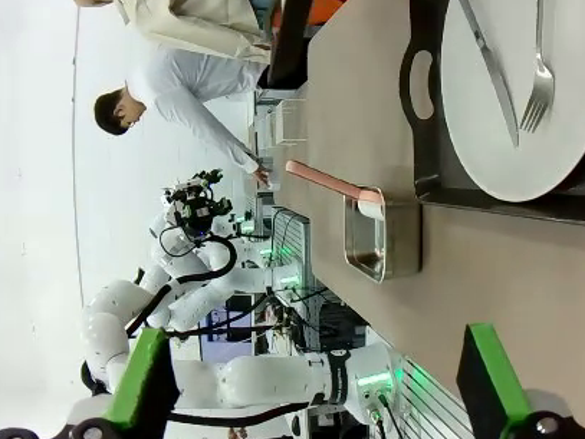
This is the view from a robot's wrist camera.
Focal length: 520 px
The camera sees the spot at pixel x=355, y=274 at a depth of 957 mm.
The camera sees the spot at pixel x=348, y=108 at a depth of 964 mm.
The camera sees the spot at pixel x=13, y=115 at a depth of 3369 mm.
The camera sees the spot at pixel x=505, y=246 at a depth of 474 mm.
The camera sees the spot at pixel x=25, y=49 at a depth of 3330 mm.
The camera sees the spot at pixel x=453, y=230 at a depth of 581 mm.
